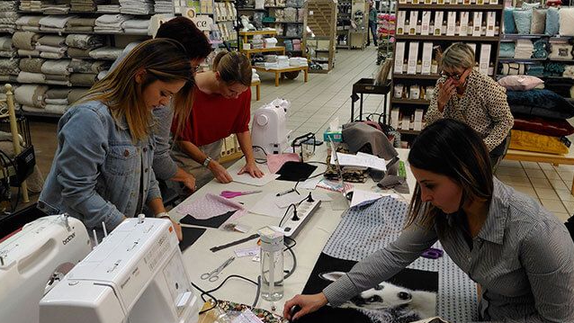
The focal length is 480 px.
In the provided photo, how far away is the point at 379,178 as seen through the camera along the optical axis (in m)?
2.64

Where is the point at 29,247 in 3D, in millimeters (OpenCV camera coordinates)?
(-636, 213, 1181)

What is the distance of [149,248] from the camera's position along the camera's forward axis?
1237mm

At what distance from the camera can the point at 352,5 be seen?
15991mm

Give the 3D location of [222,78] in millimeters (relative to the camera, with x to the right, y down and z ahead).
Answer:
(-339, -437, 2511)

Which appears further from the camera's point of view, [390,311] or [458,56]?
[458,56]

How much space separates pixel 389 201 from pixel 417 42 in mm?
3281

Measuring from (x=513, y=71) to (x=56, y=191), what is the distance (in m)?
7.74

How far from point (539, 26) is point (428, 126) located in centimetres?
766

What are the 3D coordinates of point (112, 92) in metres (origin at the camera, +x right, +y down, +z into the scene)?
(-0.61, -0.24, 1.67)

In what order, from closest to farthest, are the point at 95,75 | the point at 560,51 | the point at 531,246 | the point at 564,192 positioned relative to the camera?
the point at 531,246, the point at 564,192, the point at 95,75, the point at 560,51

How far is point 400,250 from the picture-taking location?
1583mm

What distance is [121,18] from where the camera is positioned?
6048 mm

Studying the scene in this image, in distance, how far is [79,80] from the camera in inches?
254

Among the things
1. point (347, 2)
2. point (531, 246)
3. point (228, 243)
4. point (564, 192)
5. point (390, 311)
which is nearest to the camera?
point (531, 246)

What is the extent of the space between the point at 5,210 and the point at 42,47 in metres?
3.34

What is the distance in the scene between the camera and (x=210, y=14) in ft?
18.7

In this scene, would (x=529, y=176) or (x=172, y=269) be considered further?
(x=529, y=176)

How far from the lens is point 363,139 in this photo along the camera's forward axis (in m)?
2.86

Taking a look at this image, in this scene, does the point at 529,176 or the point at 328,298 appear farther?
the point at 529,176

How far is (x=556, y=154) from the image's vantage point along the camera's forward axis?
4.48 meters

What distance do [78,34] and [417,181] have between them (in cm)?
611

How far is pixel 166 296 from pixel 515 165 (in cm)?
490
